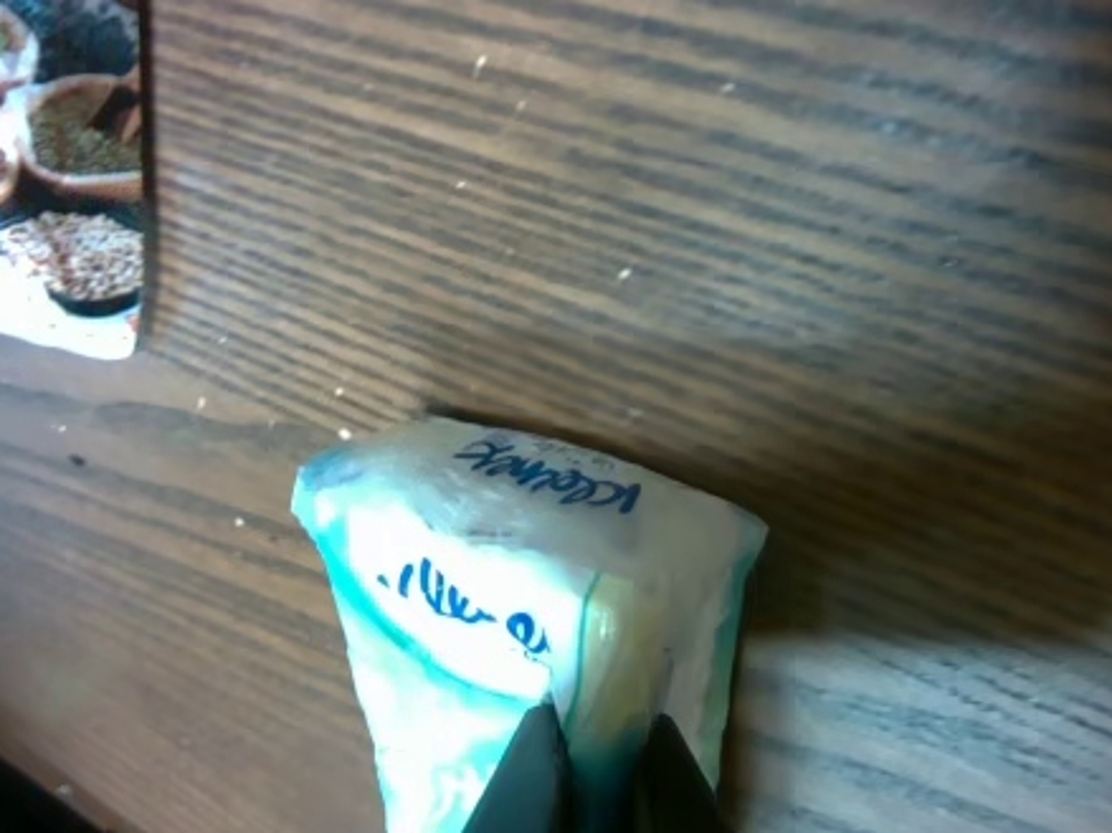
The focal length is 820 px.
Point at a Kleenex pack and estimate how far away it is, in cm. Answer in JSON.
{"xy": [540, 568], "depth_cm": 8.3}
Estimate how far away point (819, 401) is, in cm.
8.6
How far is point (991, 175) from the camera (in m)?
0.070
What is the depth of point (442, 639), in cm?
9.3
